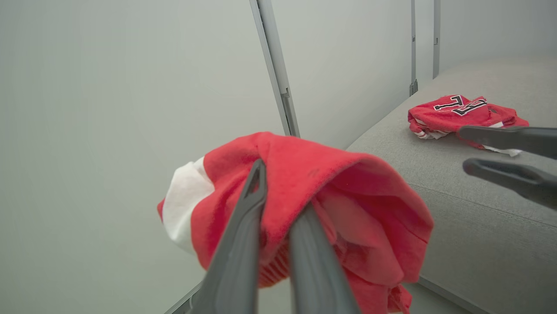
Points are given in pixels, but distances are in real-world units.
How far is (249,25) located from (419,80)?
4.306ft

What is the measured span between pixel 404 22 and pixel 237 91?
1.161 meters

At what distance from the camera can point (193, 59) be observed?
1.722ft

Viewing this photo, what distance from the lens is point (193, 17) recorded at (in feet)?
1.658

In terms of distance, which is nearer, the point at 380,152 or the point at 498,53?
the point at 380,152

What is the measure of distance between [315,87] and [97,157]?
0.706 metres

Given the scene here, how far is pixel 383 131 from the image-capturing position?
586mm

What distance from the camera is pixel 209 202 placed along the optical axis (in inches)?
4.57

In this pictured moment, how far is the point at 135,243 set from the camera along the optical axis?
51.0 centimetres

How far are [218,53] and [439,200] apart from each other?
23.58 inches

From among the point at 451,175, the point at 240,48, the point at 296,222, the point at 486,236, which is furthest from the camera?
the point at 240,48

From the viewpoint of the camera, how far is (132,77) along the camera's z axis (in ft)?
1.477

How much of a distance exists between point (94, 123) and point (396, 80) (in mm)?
1421

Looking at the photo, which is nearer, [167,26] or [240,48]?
[167,26]

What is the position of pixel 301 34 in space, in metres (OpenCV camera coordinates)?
(0.080, -0.397, 0.729)

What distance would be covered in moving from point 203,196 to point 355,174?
0.292 ft

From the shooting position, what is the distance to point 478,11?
1009 mm

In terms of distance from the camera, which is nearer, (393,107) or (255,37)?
(255,37)

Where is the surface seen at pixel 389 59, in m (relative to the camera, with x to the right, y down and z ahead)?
(0.612, -0.497, 1.152)

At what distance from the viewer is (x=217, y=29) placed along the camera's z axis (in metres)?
0.549

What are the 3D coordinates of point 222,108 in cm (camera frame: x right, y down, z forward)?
(-15.8, -11.6, 59.8)

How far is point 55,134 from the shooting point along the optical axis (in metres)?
0.385

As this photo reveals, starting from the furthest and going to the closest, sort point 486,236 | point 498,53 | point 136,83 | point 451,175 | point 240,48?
point 498,53 > point 240,48 > point 136,83 > point 451,175 > point 486,236
